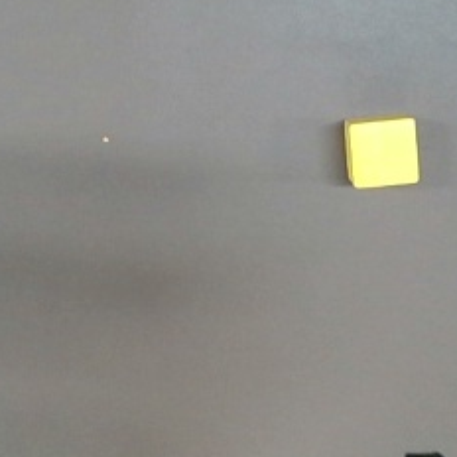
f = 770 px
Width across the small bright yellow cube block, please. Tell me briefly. 2.1 in
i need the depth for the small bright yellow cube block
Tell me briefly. 22.5 in.
